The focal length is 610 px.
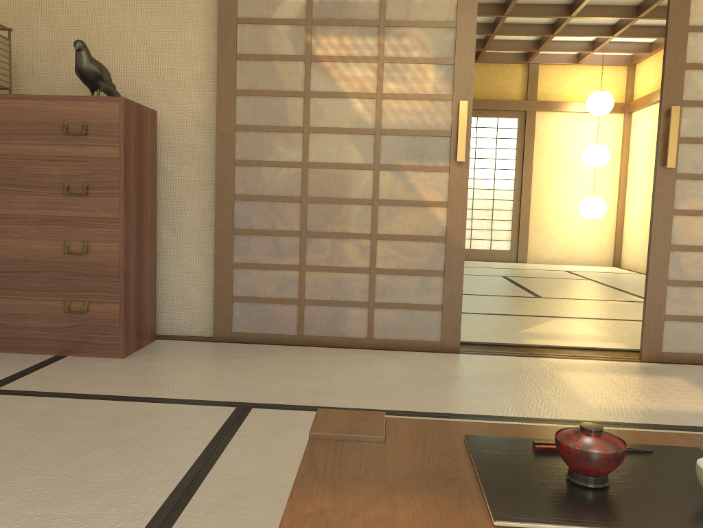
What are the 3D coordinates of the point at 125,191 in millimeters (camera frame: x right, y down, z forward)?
(-1030, -330, 2773)

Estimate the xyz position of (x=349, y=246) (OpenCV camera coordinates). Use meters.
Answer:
(-0.01, -0.09, 3.20)

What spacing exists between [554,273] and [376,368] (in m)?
5.43

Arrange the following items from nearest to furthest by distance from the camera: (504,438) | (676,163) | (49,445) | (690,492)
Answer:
(690,492), (504,438), (49,445), (676,163)

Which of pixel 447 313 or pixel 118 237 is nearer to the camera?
pixel 118 237

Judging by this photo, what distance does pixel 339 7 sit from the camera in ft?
10.2

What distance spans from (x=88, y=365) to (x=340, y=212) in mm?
1410

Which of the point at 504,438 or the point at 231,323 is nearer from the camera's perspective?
the point at 504,438

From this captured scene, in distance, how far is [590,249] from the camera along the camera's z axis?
29.6 feet

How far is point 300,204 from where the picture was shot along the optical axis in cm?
320

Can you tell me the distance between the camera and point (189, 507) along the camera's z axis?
4.84 feet

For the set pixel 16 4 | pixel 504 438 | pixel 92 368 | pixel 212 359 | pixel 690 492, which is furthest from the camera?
pixel 16 4

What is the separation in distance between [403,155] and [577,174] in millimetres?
6598

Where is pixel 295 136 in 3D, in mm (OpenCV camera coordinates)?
(-291, -663, 3170)

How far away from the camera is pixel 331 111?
3.15 meters

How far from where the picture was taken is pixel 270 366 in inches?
110

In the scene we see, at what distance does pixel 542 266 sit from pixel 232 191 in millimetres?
6322

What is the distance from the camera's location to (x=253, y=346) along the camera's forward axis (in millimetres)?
3167

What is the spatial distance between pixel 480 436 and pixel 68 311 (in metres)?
2.32

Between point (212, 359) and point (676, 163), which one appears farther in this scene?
point (676, 163)

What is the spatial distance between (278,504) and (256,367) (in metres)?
1.29

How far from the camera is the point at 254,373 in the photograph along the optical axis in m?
2.65

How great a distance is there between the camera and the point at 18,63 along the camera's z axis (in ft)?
10.9
